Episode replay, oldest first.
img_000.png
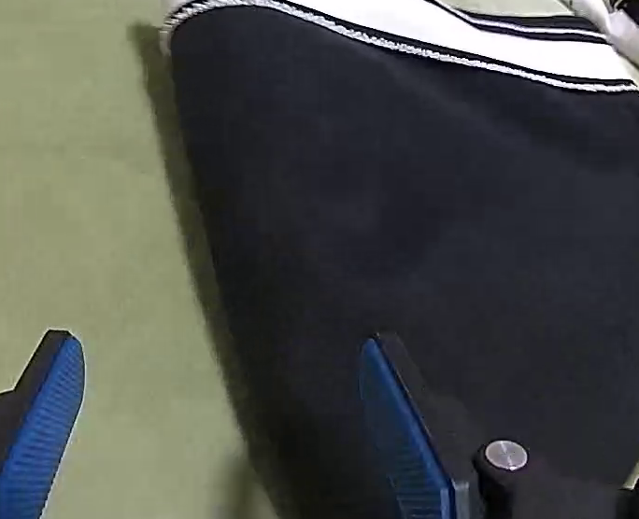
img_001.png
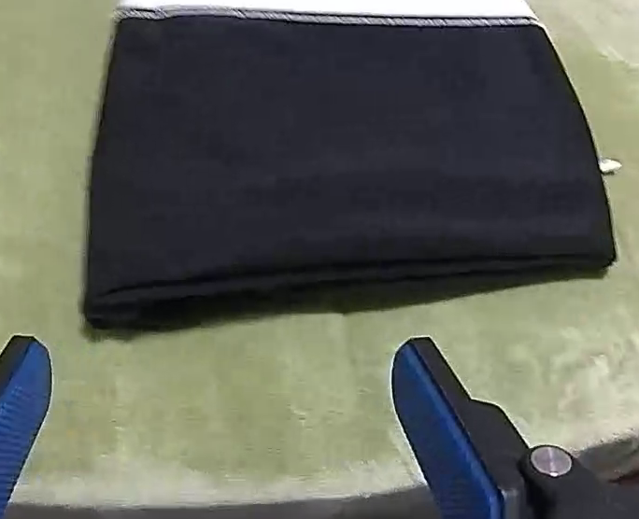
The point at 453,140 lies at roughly 14in from the camera.
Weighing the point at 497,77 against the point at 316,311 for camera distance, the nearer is the point at 316,311.
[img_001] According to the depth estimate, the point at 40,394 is 4in from the camera.
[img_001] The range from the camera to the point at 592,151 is 15in.
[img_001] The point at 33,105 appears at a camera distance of 14in.
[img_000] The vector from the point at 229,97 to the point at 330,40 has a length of 2in.
